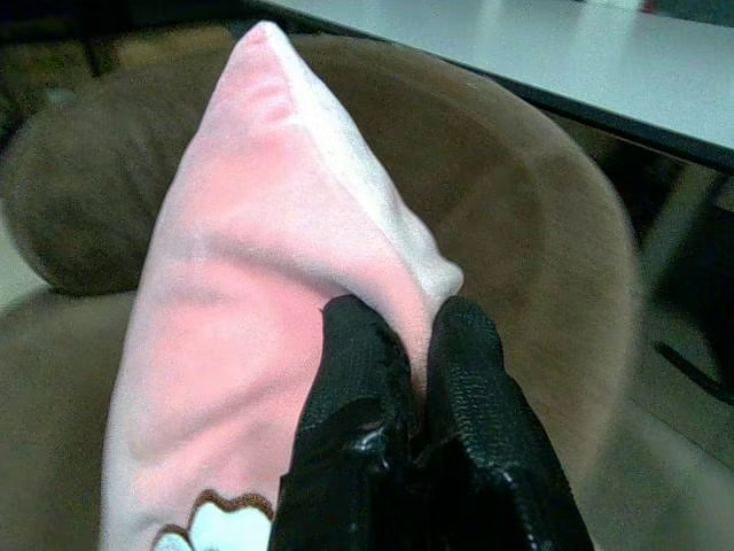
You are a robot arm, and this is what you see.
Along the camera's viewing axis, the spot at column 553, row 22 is 86.3cm out.
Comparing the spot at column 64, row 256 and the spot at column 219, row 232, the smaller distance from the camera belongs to the spot at column 219, row 232.
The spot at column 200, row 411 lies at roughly 11.7cm from the camera.
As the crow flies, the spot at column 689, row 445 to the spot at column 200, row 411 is 112.6cm.
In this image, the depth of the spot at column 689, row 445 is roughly 94.4cm.
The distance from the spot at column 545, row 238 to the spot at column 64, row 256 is 67.3cm.
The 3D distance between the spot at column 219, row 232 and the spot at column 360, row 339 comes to 6.5cm.
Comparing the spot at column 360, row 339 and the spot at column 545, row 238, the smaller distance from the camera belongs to the spot at column 360, row 339.
